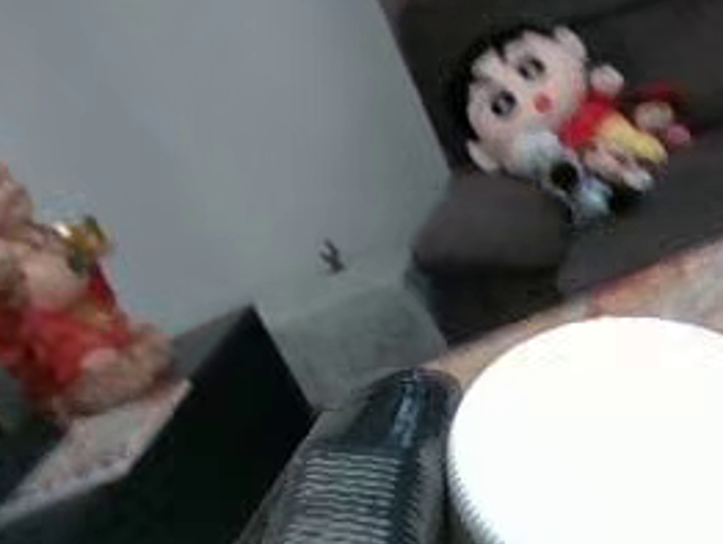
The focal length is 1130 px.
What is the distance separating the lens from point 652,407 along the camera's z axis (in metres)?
0.085

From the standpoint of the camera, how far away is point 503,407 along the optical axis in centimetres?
8.8

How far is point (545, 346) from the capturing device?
93mm

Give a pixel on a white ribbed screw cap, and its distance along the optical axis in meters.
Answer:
(638, 492), 0.078 meters

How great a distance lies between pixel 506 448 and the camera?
0.084 meters

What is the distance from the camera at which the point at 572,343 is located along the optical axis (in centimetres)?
9.3

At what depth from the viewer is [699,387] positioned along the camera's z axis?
8.6cm
